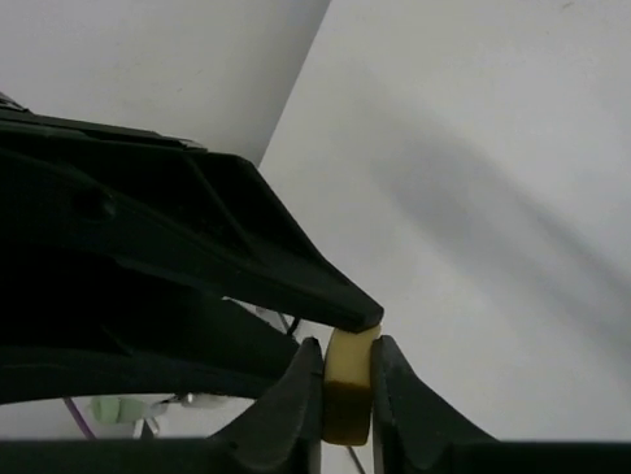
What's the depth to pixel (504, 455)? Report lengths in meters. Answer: ~0.032 m
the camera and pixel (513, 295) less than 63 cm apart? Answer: yes
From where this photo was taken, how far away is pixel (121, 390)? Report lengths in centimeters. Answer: ~14.7 cm
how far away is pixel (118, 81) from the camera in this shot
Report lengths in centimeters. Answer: ~74.3 cm
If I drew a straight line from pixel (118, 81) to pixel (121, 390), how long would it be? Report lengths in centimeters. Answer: ~68.4 cm
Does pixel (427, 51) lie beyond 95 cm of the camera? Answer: no
